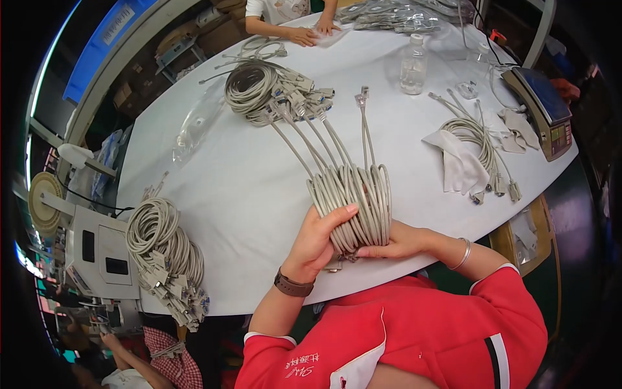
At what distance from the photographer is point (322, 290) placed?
1.189 ft

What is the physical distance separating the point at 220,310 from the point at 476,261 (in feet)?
1.842

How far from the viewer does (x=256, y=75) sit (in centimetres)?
52.4

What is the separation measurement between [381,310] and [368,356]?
0.273ft

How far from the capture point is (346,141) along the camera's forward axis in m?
0.471

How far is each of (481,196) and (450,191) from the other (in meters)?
0.080

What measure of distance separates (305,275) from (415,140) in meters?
0.369

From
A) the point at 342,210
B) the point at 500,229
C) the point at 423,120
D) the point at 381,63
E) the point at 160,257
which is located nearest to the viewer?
the point at 342,210

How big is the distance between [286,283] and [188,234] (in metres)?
0.386

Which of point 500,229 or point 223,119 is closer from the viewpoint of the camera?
point 223,119

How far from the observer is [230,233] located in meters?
0.447

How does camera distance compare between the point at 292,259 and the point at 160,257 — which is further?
the point at 160,257

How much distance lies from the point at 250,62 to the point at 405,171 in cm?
48.4

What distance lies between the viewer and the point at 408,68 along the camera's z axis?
1.353 feet

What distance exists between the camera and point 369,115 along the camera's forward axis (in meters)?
0.445

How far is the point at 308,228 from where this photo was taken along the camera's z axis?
260 mm

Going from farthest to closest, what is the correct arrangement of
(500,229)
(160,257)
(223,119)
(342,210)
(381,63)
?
1. (500,229)
2. (223,119)
3. (381,63)
4. (160,257)
5. (342,210)

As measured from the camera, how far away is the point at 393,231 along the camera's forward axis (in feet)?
0.949

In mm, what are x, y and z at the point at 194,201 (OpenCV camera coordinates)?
(-369, 24, 512)

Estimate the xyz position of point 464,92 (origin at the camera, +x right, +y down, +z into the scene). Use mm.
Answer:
(430, -294, 415)

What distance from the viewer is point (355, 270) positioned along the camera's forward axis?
0.359 metres

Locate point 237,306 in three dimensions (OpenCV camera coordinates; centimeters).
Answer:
(-18.6, 26.1, 38.1)

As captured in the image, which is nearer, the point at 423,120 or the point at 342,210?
the point at 342,210
